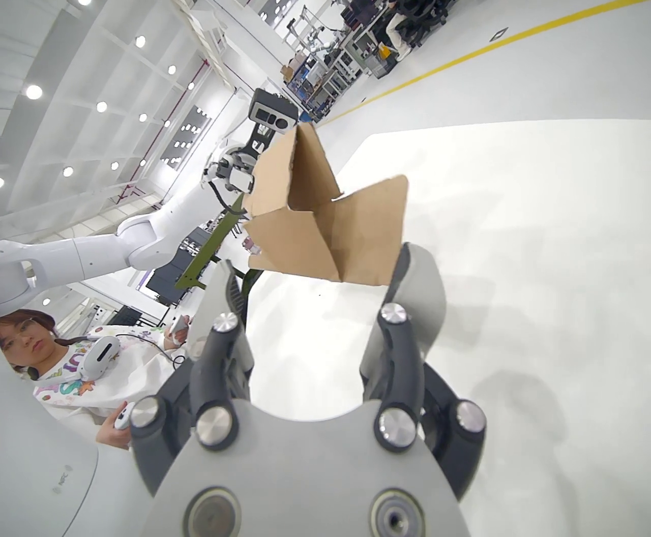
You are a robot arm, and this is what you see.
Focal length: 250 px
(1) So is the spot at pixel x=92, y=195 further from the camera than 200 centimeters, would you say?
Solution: Yes.
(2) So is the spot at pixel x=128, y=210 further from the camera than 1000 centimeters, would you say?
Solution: No.
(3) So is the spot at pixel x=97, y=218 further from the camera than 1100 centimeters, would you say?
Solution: No.
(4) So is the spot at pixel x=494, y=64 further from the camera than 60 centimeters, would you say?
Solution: Yes.
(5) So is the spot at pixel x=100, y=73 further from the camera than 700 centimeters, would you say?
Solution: No.
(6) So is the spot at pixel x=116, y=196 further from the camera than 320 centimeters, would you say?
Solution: Yes.
